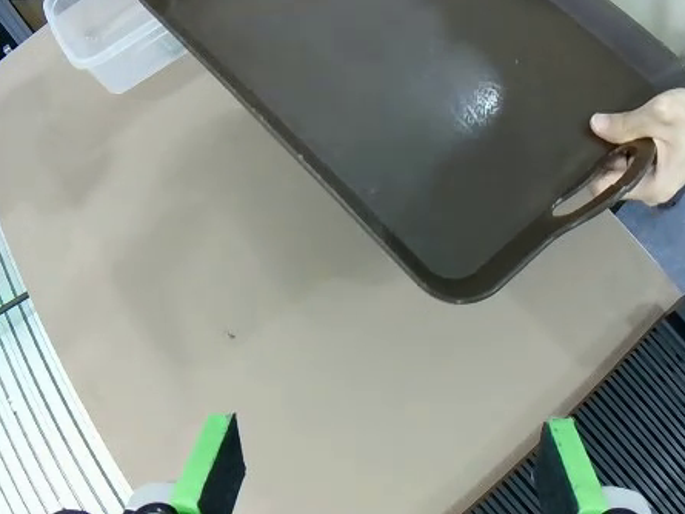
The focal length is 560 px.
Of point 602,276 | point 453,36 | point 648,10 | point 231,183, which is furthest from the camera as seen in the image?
point 231,183

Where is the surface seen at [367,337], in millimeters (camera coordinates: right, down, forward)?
(25, 82, 557)

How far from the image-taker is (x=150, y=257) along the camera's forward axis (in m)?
0.608

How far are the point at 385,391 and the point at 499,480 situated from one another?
0.145 meters

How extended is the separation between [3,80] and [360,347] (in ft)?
2.274

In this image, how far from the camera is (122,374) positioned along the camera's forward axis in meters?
0.567

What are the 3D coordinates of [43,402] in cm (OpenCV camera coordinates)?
(-43.1, 20.3, 69.9)

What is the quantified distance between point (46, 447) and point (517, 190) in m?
0.698

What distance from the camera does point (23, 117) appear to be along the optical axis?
70.3 cm

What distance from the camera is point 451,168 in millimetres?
384

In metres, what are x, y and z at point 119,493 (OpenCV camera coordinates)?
(-0.300, 0.308, 0.649)

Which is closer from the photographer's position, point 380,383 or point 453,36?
point 453,36

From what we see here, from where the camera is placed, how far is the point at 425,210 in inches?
14.73

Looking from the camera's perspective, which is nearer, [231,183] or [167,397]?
[167,397]

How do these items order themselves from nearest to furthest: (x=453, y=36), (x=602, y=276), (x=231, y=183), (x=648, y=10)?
(x=453, y=36) < (x=648, y=10) < (x=602, y=276) < (x=231, y=183)

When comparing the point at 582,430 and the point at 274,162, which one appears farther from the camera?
the point at 274,162

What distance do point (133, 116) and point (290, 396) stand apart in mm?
414

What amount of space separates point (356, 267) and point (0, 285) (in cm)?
57.5

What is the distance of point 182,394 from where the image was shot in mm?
555

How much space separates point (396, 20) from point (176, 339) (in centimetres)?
38.7

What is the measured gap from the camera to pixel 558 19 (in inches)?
16.94

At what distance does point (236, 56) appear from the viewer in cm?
42.4

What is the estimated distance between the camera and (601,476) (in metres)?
0.467
